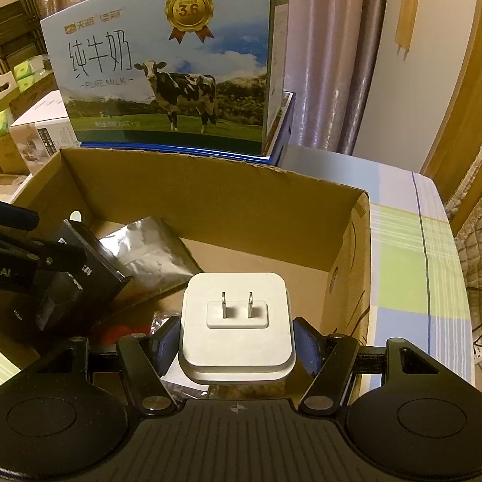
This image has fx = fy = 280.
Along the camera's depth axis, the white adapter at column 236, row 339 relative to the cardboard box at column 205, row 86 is closer.
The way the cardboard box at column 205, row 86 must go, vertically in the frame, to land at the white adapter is down.
